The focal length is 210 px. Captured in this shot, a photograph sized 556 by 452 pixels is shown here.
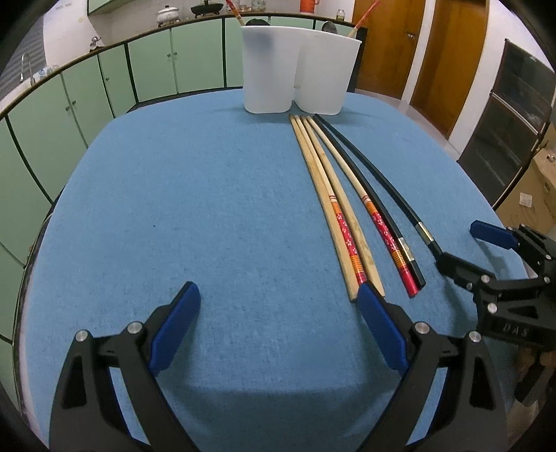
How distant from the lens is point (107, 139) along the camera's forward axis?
0.22 metres

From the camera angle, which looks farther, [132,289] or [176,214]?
[176,214]

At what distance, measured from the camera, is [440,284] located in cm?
12.4

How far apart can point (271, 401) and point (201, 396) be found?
1.46 inches

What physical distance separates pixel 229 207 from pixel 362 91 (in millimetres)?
2685

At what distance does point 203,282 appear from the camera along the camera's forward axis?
120 mm

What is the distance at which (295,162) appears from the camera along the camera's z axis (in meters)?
0.19

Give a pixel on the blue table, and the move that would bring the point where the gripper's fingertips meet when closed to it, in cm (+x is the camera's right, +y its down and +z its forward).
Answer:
(208, 194), offset (-5.6, -6.2, 3.2)

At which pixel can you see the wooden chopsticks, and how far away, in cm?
[330, 194], 16.4 cm

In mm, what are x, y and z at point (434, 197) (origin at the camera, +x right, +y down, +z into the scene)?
(165, -33, 183)

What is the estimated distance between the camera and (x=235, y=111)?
0.848 feet

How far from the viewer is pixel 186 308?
95 mm

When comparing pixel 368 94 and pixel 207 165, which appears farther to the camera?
pixel 368 94

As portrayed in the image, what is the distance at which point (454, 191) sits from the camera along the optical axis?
0.640ft

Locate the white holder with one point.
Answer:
[298,66]

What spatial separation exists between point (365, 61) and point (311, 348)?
278.5 centimetres

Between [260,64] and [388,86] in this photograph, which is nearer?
[260,64]

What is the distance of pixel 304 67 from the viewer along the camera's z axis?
0.695 feet

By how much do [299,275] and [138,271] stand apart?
0.353ft

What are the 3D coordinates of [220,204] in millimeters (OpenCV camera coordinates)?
(-44, -18, 157)
